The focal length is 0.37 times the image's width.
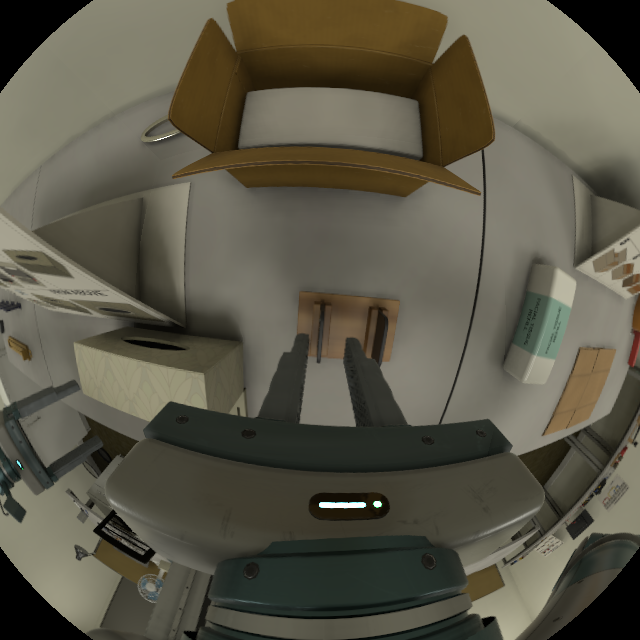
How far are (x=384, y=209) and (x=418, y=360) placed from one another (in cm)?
19.7

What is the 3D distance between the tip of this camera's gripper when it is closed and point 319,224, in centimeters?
14.1

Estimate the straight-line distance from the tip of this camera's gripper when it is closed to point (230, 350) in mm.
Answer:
112

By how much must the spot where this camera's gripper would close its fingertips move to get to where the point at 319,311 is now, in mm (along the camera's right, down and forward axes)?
(-6, -34, 50)

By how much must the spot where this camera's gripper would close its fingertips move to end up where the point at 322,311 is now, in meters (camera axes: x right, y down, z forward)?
(-0.003, -0.033, 0.026)

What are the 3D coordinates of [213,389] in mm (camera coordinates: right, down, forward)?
(-98, 64, 196)

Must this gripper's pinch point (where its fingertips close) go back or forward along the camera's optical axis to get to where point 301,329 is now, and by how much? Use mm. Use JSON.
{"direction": "forward", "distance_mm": 74}

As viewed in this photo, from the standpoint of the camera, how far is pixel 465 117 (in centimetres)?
10.1

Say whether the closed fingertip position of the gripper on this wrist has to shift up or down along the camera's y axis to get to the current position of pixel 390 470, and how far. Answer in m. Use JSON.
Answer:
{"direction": "down", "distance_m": 0.019}

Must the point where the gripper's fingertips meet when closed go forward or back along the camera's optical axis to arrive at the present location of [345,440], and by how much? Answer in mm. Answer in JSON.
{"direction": "back", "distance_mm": 140}

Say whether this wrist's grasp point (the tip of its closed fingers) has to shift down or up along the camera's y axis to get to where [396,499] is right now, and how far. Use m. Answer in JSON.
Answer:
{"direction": "down", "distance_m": 0.019}

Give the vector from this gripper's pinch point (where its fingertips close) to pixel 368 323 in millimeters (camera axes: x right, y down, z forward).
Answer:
(50, -21, 60)

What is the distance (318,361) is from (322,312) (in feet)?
0.166

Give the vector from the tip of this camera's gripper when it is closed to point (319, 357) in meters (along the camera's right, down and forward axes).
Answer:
(-0.006, 0.013, 0.030)

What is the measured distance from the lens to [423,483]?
0.158ft

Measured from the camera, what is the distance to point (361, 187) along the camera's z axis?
227mm

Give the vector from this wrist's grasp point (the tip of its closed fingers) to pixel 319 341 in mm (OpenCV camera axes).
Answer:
(-6, -4, 25)

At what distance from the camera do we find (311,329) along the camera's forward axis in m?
0.281

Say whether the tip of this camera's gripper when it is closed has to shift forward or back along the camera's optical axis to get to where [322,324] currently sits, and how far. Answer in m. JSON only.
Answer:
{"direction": "forward", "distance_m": 0.021}
